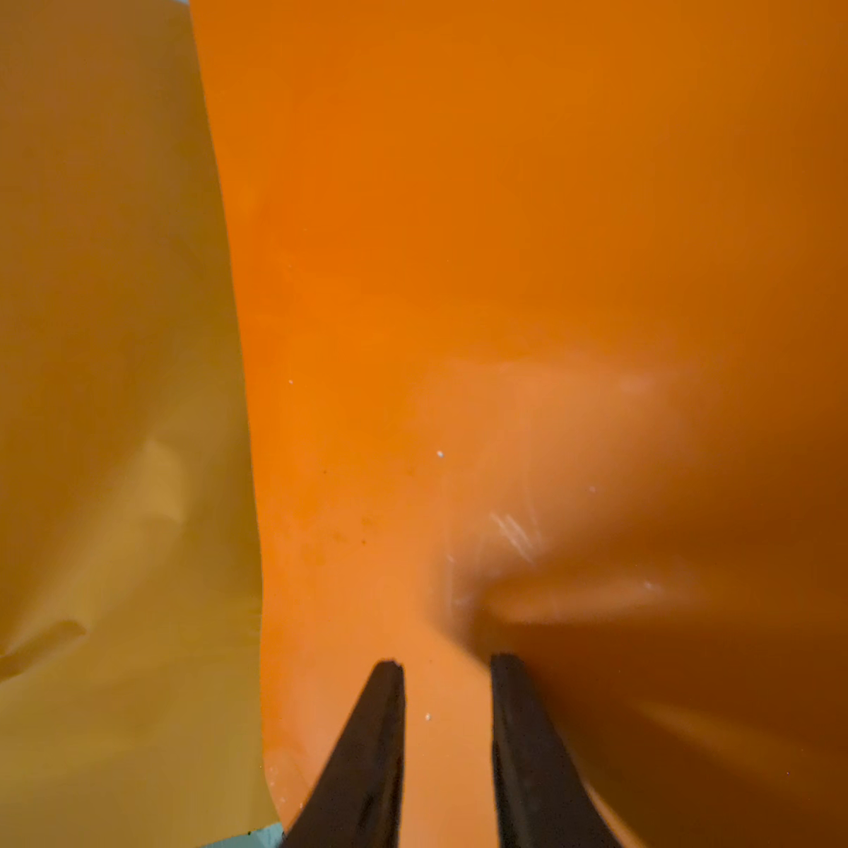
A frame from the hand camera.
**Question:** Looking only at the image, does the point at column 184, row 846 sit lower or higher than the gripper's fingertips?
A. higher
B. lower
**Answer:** B

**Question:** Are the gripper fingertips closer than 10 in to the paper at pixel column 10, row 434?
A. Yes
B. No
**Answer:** A

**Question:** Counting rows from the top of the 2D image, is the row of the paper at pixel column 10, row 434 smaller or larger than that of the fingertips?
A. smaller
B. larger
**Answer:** A

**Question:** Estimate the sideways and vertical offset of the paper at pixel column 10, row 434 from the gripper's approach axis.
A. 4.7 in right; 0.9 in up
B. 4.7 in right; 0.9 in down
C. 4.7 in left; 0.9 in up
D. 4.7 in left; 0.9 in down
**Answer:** C

